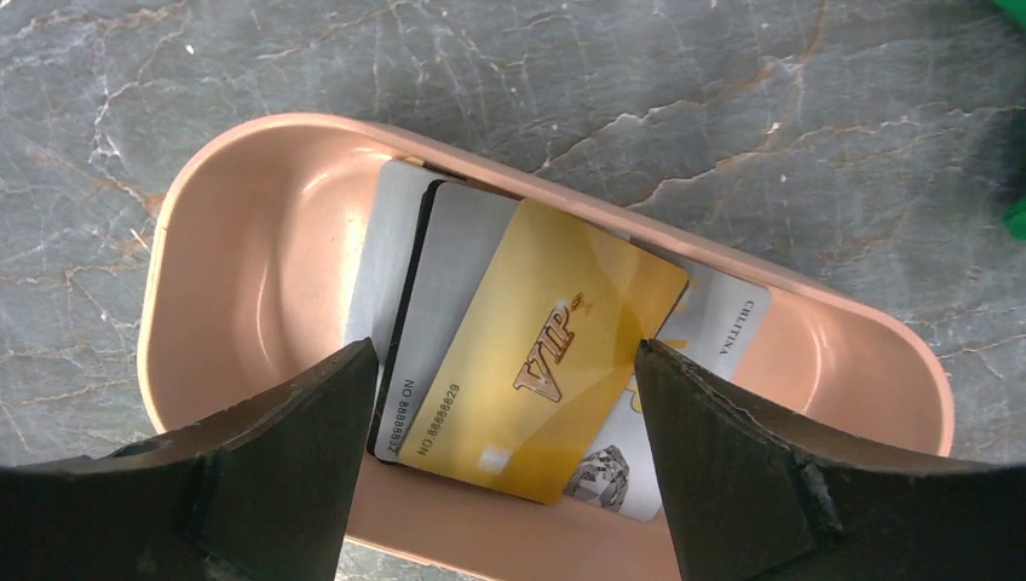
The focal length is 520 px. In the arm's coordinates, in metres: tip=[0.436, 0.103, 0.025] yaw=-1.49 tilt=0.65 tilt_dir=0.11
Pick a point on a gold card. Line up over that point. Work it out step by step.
Gold card: at (545, 351)
Going straight down, the gripper lands at: (504, 351)
Error right in the image ≈ 0.011 m
Error up in the image ≈ 0.002 m
Image right, in the arm's axes = (cos(yaw), sin(yaw)) = (cos(-1.49), sin(-1.49)) = (0.081, -0.997)
Image up, in the arm's axes = (-sin(yaw), cos(yaw)) = (0.997, 0.081)
Move = error right * image right + error up * image up = 0.011 * (0.081, -0.997) + 0.002 * (0.997, 0.081) = (0.003, -0.011) m
New position = tip + move = (0.436, 0.103) + (0.003, -0.011) = (0.439, 0.092) m
Length of the move = sqrt(0.003^2 + (-0.011)^2) = 0.011 m
Lined up already (within 0.02 m)? 0.011 < 0.02, so yes
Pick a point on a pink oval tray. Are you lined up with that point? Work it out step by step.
Pink oval tray: at (254, 231)
Going straight down, the gripper lands at: (504, 351)
Error right in the image ≈ -0.070 m
Error up in the image ≈ 0.034 m
Image right, in the arm's axes = (cos(yaw), sin(yaw)) = (cos(-1.49), sin(-1.49)) = (0.081, -0.997)
Image up, in the arm's axes = (-sin(yaw), cos(yaw)) = (0.997, 0.081)
Move = error right * image right + error up * image up = -0.070 * (0.081, -0.997) + 0.034 * (0.997, 0.081) = (0.028, 0.073) m
New position = tip + move = (0.436, 0.103) + (0.028, 0.073) = (0.464, 0.176) m
Length of the move = sqrt(0.028^2 + 0.073^2) = 0.078 m
Lined up (within 0.02 m)? 0.078 >= 0.02, so no
